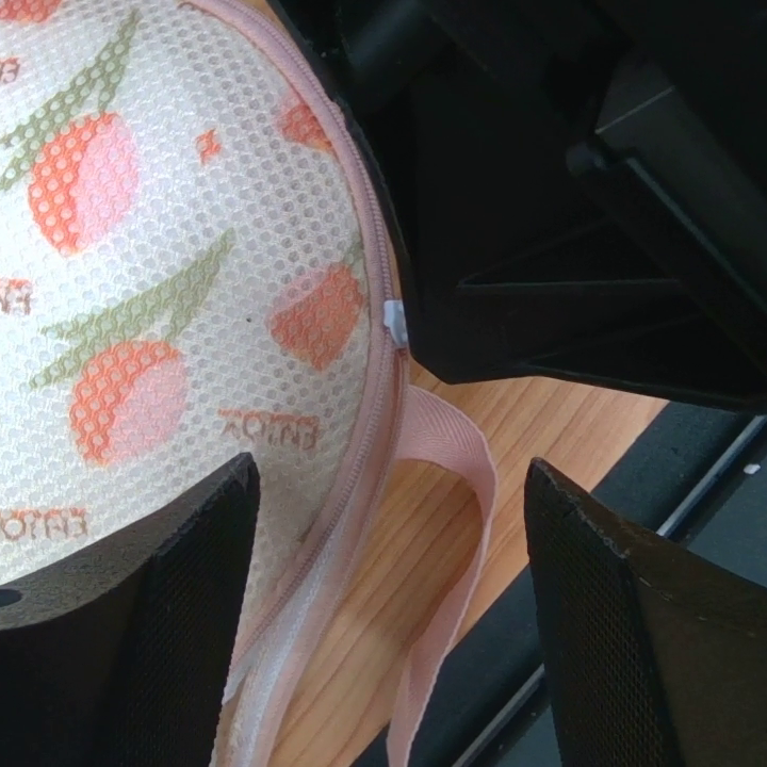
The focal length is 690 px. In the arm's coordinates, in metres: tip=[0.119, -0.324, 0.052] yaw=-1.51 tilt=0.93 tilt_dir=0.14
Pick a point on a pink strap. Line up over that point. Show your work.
Pink strap: at (441, 435)
Spot straight below the gripper: (395, 473)
Error right in the picture ~ 0.010 m
Error up in the picture ~ 0.008 m
Picture right, in the arm's axes = (cos(yaw), sin(yaw)) = (cos(-1.51), sin(-1.51)) = (0.061, -0.998)
Picture up, in the arm's axes = (-sin(yaw), cos(yaw)) = (0.998, 0.061)
Move = error right * picture right + error up * picture up = 0.010 * (0.061, -0.998) + 0.008 * (0.998, 0.061) = (0.009, -0.009) m
New position = tip + move = (0.119, -0.324) + (0.009, -0.009) = (0.128, -0.333) m
Distance to move = sqrt(0.009**2 + (-0.009)**2) = 0.013 m
Lined up to begin with (within 0.02 m)? 0.013 < 0.02, so yes
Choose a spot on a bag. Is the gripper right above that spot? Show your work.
Bag: at (63, 305)
Spot straight below the gripper: (395, 473)
Error right in the picture ~ -0.068 m
Error up in the picture ~ 0.036 m
Picture right, in the arm's axes = (cos(yaw), sin(yaw)) = (cos(-1.51), sin(-1.51)) = (0.061, -0.998)
Picture up, in the arm's axes = (-sin(yaw), cos(yaw)) = (0.998, 0.061)
Move = error right * picture right + error up * picture up = -0.068 * (0.061, -0.998) + 0.036 * (0.998, 0.061) = (0.032, 0.070) m
New position = tip + move = (0.119, -0.324) + (0.032, 0.070) = (0.151, -0.254) m
Distance to move = sqrt(0.032**2 + 0.070**2) = 0.077 m
Lined up (within 0.02 m)? 0.077 >= 0.02, so no
